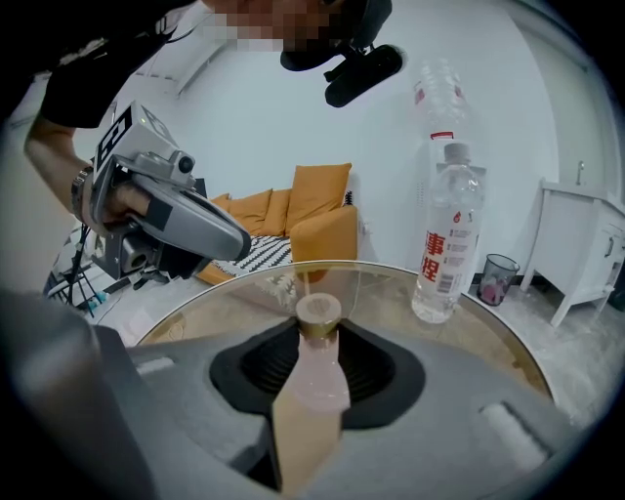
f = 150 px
Input: Who's farther from the camera here, the spot at pixel <275, 184> or the orange sofa at <312, 220>?
(A) the orange sofa at <312, 220> (B) the spot at pixel <275, 184>
Output: (B) the spot at pixel <275, 184>
Input: Find the depth of the spot at pixel <317, 230>.
(A) 26.7 cm (B) 46.2 cm
Output: (B) 46.2 cm
Input: How far into the scene is the spot at pixel <283, 179>, counting from the camera?
(A) 116.5 cm (B) 63.9 cm
Output: (A) 116.5 cm
